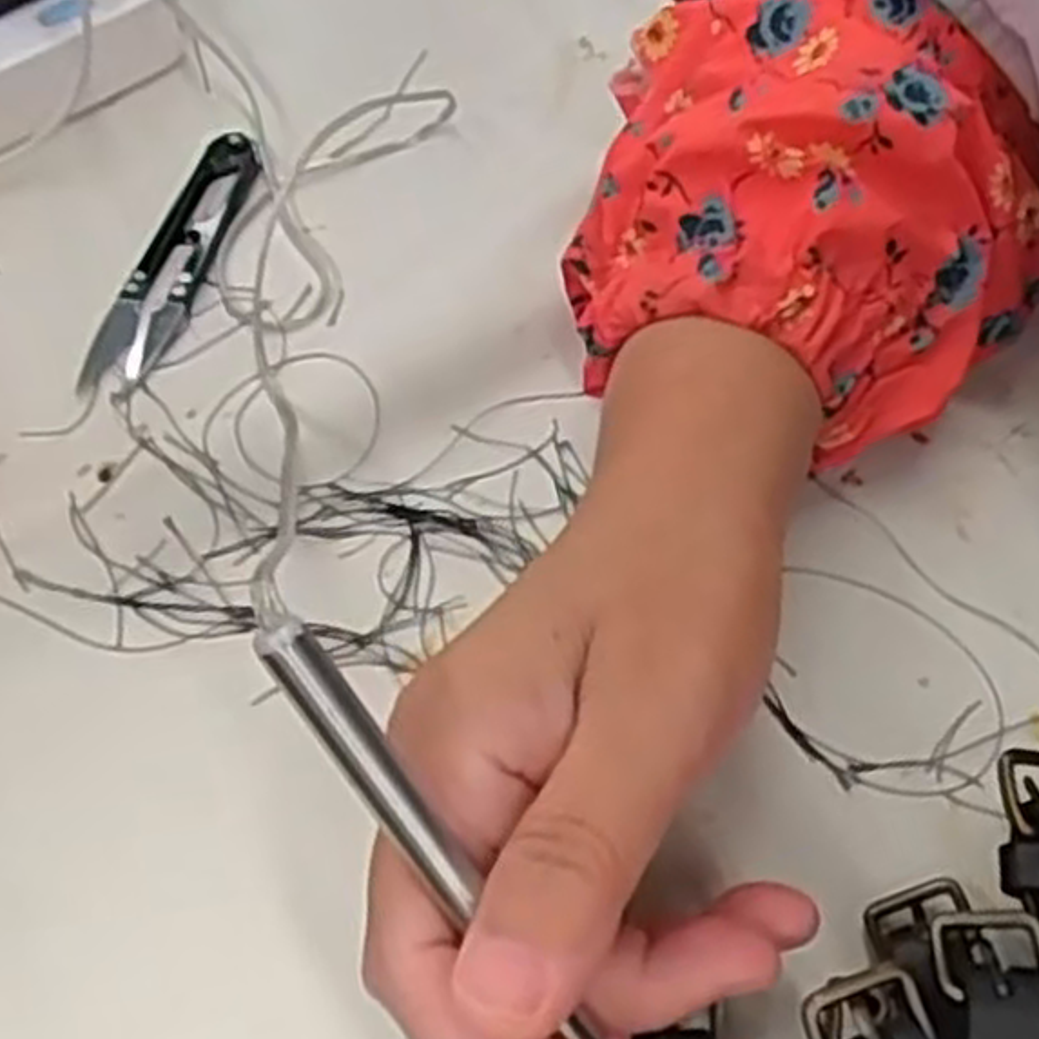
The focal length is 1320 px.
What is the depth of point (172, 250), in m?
0.401
